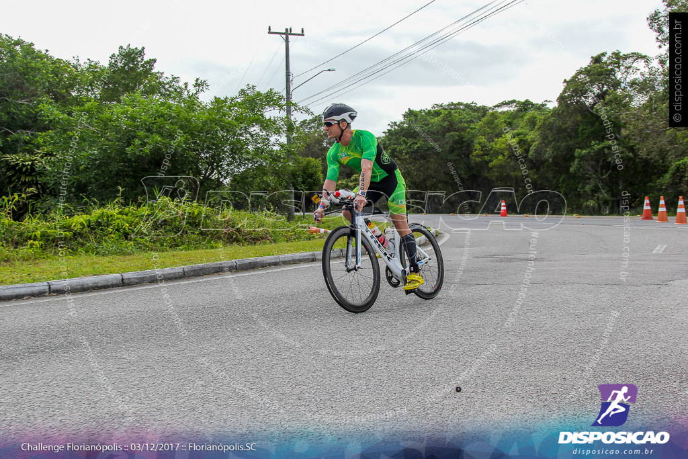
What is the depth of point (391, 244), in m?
5.79
